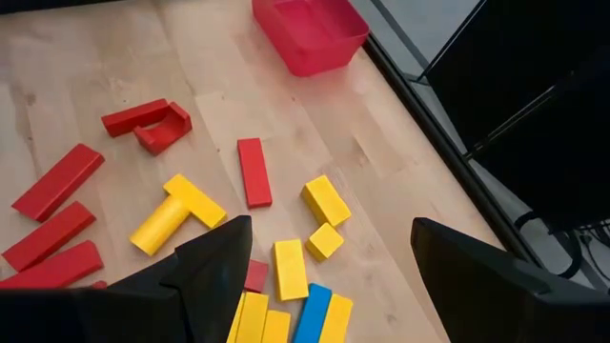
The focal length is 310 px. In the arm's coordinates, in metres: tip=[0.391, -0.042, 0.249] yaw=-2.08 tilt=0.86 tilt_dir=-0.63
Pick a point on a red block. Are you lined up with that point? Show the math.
Red block: pixel (58, 184)
Going straight down, the gripper lands at: (286, 297)
Gap right in the picture ≈ -0.250 m
Gap up in the picture ≈ 0.108 m
Picture right, in the arm's axes = (cos(yaw), sin(yaw)) = (cos(-2.08), sin(-2.08)) = (-0.487, -0.873)
Picture up, in the arm's axes = (-sin(yaw), cos(yaw)) = (0.873, -0.487)
Move = gap right × picture right + gap up × picture up = -0.250 × (-0.487, -0.873) + 0.108 × (0.873, -0.487) = (0.216, 0.166) m
New position = tip + move = (0.391, -0.042) + (0.216, 0.166) = (0.607, 0.124) m
Length of the move = √(0.216² + 0.166²) = 0.272 m
Lined up (within 0.02 m)? 0.272 ≥ 0.02, so no
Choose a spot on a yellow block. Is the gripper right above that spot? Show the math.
Yellow block: pixel (291, 274)
Going straight down, the gripper lands at: (286, 297)
Gap right in the picture ≈ 0.005 m
Gap up in the picture ≈ 0.022 m
Picture right, in the arm's axes = (cos(yaw), sin(yaw)) = (cos(-2.08), sin(-2.08)) = (-0.487, -0.873)
Picture up, in the arm's axes = (-sin(yaw), cos(yaw)) = (0.873, -0.487)
Move = gap right × picture right + gap up × picture up = 0.005 × (-0.487, -0.873) + 0.022 × (0.873, -0.487) = (0.017, -0.015) m
New position = tip + move = (0.391, -0.042) + (0.017, -0.015) = (0.408, -0.057) m
Length of the move = √(0.017² + (-0.015)²) = 0.023 m
Lined up (within 0.02 m)? 0.023 ≥ 0.02, so no
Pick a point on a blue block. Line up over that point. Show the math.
Blue block: pixel (315, 310)
Going straight down, the gripper lands at: (286, 297)
Gap right in the picture ≈ 0.032 m
Gap up in the picture ≈ -0.011 m
Picture right, in the arm's axes = (cos(yaw), sin(yaw)) = (cos(-2.08), sin(-2.08)) = (-0.487, -0.873)
Picture up, in the arm's axes = (-sin(yaw), cos(yaw)) = (0.873, -0.487)
Move = gap right × picture right + gap up × picture up = 0.032 × (-0.487, -0.873) + (-0.011) × (0.873, -0.487) = (-0.025, -0.023) m
New position = tip + move = (0.391, -0.042) + (-0.025, -0.023) = (0.366, -0.065) m
Length of the move = √((-0.025)² + (-0.023)²) = 0.034 m
Lined up to begin with (within 0.02 m)? 0.034 ≥ 0.02, so no
